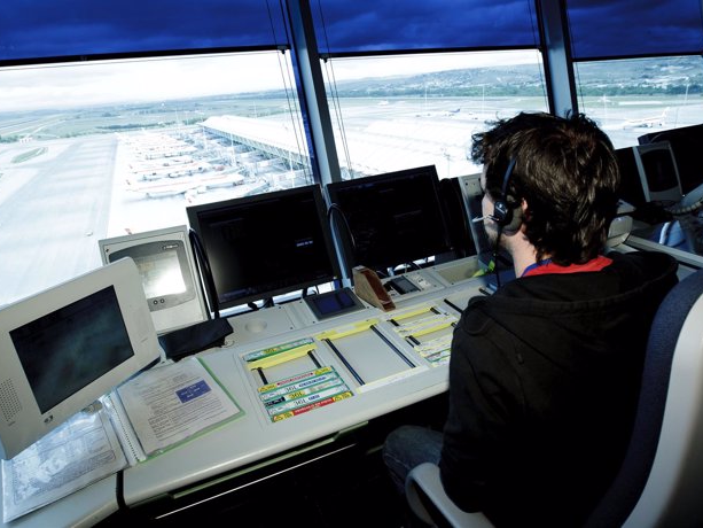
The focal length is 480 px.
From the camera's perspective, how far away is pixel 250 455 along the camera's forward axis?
1.24 m

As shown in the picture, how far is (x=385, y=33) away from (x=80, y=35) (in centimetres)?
174

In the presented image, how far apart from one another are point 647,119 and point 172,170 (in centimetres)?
396

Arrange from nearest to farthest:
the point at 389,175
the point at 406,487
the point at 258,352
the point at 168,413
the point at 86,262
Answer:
the point at 406,487 < the point at 168,413 < the point at 258,352 < the point at 389,175 < the point at 86,262

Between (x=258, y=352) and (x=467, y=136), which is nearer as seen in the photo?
(x=258, y=352)

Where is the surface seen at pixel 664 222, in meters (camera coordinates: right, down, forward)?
(1.64, -0.22, 2.49)

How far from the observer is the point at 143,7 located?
8.33 ft

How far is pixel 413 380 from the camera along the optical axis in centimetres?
146

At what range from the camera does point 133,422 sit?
1.38 meters

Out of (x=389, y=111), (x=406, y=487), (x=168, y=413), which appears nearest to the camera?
(x=406, y=487)

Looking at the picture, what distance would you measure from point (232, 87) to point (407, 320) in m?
1.91

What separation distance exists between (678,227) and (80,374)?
8.66ft

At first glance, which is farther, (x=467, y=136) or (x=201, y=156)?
(x=467, y=136)

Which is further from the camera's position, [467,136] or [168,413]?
[467,136]

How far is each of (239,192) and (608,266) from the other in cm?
244

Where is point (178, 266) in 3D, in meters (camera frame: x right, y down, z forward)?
(-0.69, 0.01, 1.92)

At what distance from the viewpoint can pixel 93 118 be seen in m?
2.67

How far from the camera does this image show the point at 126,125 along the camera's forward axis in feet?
9.02

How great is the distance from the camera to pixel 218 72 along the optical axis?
286 cm

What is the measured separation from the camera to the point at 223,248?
6.52 ft

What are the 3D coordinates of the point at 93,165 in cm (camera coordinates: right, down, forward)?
(-144, -55, 270)

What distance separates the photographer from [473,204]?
6.79 ft

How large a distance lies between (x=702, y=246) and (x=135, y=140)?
2931 mm
